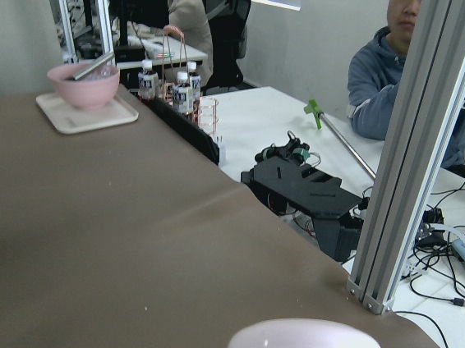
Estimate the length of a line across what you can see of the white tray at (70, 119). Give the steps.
Actual size ≈ 28.9 cm
Edges: (44, 112), (136, 117)
Size in pixels = √((136 − 44)² + (117 − 112)²) = 92 px
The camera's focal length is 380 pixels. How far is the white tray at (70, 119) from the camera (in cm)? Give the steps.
Distance = focal length × actual size / size in pixels = 380 × 28.9 / 92 = 119.4 cm
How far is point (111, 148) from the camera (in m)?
1.00
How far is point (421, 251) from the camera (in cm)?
83.9
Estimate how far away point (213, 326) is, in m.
0.53
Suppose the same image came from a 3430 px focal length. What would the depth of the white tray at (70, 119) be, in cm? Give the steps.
Distance = focal length × actual size / size in pixels = 3430 × 28.9 / 92 = 1077.5 cm
